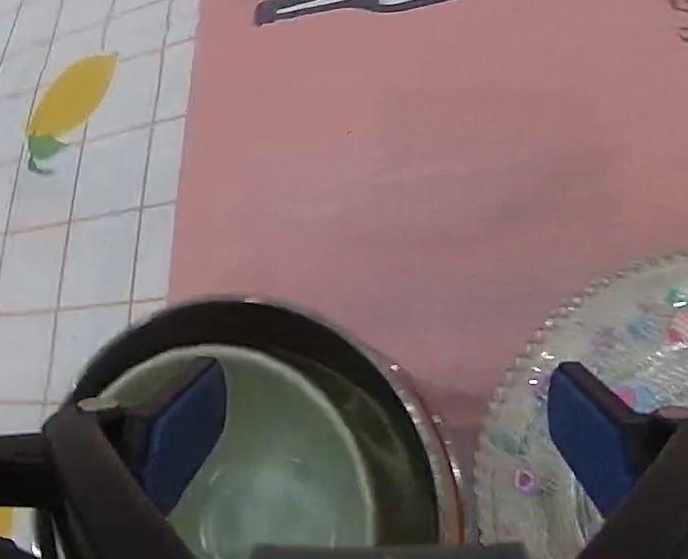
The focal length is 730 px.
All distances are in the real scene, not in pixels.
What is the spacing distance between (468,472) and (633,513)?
0.19m

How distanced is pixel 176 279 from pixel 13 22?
0.27 metres

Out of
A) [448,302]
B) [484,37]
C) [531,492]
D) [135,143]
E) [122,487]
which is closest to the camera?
[122,487]

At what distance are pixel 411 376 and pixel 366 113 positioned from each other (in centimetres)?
11.8

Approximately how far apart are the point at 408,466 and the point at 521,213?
0.443ft

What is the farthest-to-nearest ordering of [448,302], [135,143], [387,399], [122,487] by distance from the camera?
1. [135,143]
2. [448,302]
3. [387,399]
4. [122,487]

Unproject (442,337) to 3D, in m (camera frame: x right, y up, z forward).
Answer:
(0.037, -0.022, 0.272)

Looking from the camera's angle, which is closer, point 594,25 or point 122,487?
point 122,487

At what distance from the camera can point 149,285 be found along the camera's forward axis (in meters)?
0.33

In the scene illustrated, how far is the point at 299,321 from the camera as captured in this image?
190mm

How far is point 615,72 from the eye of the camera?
27.7 centimetres

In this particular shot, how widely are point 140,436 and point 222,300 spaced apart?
3.99 inches

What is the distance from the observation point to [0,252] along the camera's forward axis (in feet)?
1.25

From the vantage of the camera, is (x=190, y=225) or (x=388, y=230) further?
(x=190, y=225)

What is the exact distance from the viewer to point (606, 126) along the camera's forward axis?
0.27m

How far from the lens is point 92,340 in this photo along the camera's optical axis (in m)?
0.34

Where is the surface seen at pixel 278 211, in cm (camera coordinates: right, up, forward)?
(-2.9, 2.9, 31.7)

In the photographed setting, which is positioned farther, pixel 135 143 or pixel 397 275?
pixel 135 143

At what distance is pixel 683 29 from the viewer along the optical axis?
0.27 metres

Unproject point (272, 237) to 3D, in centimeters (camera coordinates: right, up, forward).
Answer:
(-3.1, 1.8, 31.4)

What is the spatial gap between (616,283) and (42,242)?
0.939ft

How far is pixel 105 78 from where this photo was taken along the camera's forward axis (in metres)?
0.39

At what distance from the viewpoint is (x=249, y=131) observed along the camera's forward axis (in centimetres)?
33.6
